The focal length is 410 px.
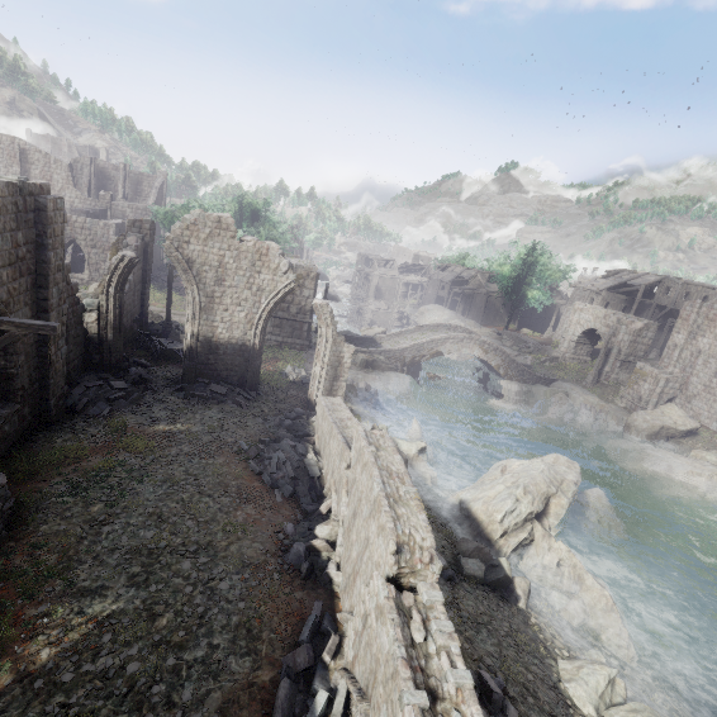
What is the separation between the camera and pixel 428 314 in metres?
66.8

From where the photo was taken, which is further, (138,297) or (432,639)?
(138,297)

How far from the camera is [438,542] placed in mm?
12738

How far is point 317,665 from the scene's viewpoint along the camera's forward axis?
654cm

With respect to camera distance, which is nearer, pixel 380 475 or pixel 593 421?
pixel 380 475

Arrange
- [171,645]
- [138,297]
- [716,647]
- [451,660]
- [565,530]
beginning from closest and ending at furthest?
[451,660], [171,645], [716,647], [565,530], [138,297]

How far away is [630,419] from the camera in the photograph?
97.3 ft

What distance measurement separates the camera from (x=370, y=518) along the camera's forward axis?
7659 millimetres

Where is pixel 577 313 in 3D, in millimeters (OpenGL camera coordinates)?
(22529, 4587, -42653)

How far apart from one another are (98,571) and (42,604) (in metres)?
0.99

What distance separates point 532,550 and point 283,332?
68.5 feet

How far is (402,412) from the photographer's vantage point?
91.4 ft

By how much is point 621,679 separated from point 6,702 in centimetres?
1225

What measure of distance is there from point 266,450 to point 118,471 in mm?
4484

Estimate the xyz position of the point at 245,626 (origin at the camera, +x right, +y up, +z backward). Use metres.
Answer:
(-2.10, -4.95, -7.32)

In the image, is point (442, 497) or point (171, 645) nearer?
point (171, 645)

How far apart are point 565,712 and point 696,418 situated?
3155 centimetres

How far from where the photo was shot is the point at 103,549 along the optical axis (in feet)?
27.6

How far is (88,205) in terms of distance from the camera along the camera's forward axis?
49.8 meters

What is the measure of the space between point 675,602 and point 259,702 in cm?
1682

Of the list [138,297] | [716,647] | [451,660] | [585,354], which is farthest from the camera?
[585,354]

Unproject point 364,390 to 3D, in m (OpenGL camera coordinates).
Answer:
(0.34, -2.20, -27.15)

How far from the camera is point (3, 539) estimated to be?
26.6 feet
